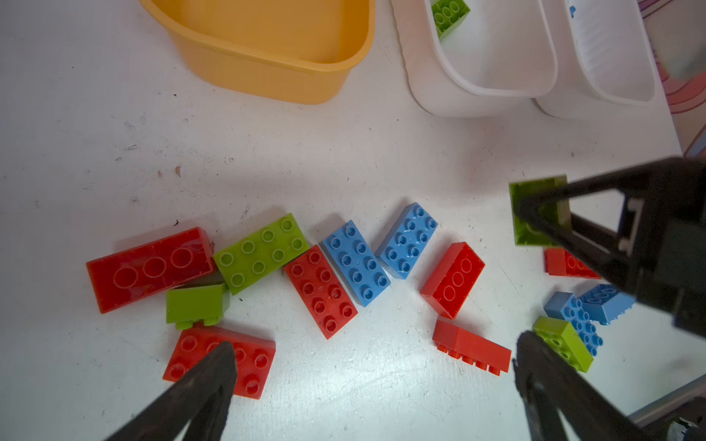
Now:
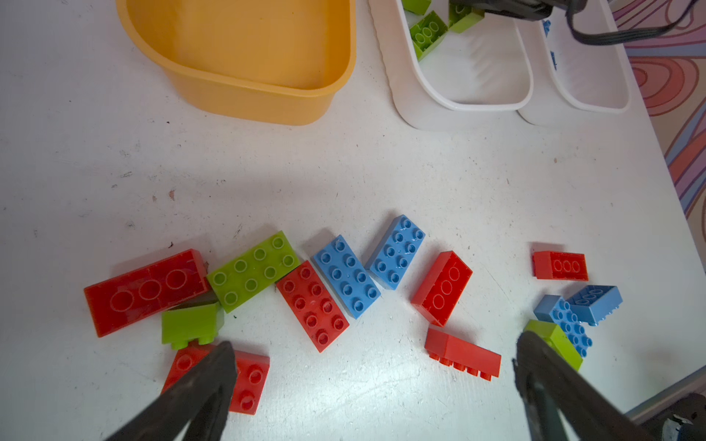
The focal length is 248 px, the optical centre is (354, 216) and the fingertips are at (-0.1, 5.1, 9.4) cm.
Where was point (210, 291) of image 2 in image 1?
[216, 271]
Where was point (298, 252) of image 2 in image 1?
[307, 236]
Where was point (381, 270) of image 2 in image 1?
[391, 258]
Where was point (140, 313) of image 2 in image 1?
[144, 291]
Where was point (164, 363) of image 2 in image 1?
[168, 343]
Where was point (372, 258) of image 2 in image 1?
[382, 246]
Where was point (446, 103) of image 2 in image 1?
[467, 85]
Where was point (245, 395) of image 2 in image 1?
[251, 379]
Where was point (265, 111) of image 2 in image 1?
[276, 86]
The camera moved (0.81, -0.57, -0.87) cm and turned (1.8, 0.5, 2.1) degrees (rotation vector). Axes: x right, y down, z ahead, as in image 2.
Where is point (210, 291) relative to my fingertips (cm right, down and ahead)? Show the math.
Same point in image 1: (216, 271)
Lens distortion: small
Corrected for the turn = (216, 271) rotated by (-1.8, -0.5, -2.1) degrees = (214, 285)
Parallax in y = 285 - 291 = -6 px, too small to triangulate
Depth ≈ 19.7 cm
Right of the camera ≈ -11.5 cm
Down from the camera ≈ 5.6 cm
From the fingertips = (right, down, depth) - fingertips = (-11.5, 5.6, 19.7) - (-0.1, 5.1, 9.4) = (-11.4, 0.5, 10.3) cm
Between the fingers? no
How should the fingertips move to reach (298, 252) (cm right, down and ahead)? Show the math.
Same point in image 1: (307, 236)
Lens distortion: small
Corrected for the turn = (307, 236) rotated by (-1.8, -0.5, -2.1) degrees = (306, 246)
Parallax in x = 306 - 298 = 8 px, too small to triangulate
Depth ≈ 22.8 cm
Right of the camera ≈ -5.2 cm
Down from the camera ≈ 3.1 cm
From the fingertips = (right, down, depth) - fingertips = (-5.2, 3.1, 22.8) - (-0.1, 5.1, 9.4) = (-5.1, -2.0, 13.4) cm
Between the fingers? no
